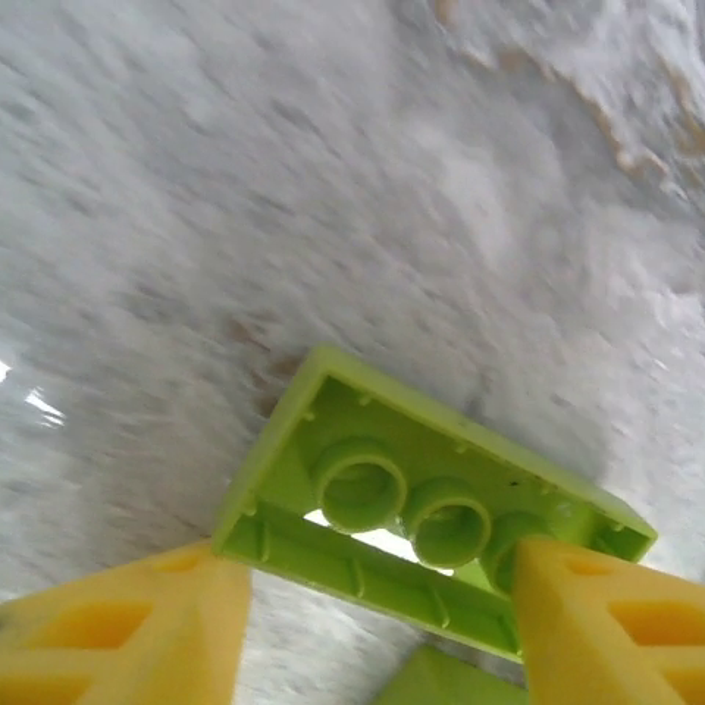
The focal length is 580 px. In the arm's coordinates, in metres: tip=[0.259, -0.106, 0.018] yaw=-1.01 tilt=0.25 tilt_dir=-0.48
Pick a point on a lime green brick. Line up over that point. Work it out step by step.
Lime green brick: at (394, 483)
Spot straight below the gripper: (379, 570)
Gap right in the image ≈ 0.001 m
Gap up in the image ≈ 0.017 m
Image right, in the arm's axes = (cos(yaw), sin(yaw)) = (cos(-1.01), sin(-1.01)) = (0.532, -0.847)
Image up, in the arm's axes = (-sin(yaw), cos(yaw)) = (0.847, 0.532)
Move = gap right · image right + gap up · image up = 0.001 · (0.532, -0.847) + 0.017 · (0.847, 0.532) = (0.015, 0.008) m
Goal = tip + move = (0.259, -0.106) + (0.015, 0.008) = (0.274, -0.098) m
Distance to move = √(0.015² + 0.008²) = 0.017 m
Lined up before moving (within 0.02 m)? 0.017 < 0.02, so yes
